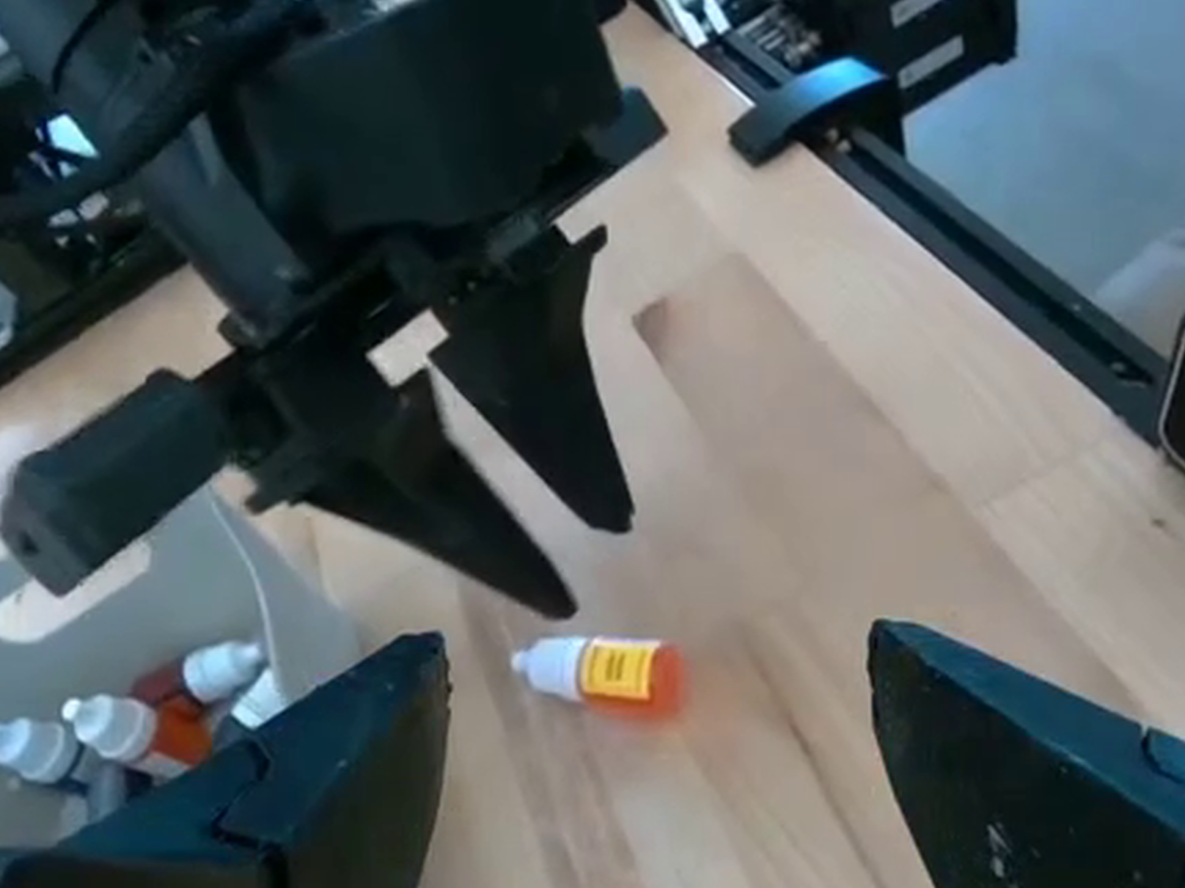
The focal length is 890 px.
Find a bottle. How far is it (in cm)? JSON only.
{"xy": [622, 674], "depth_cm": 22.8}
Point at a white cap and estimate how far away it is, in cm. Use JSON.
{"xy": [34, 746], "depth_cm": 27.1}
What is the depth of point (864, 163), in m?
0.323
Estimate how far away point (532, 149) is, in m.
0.148
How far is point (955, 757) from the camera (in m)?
0.085
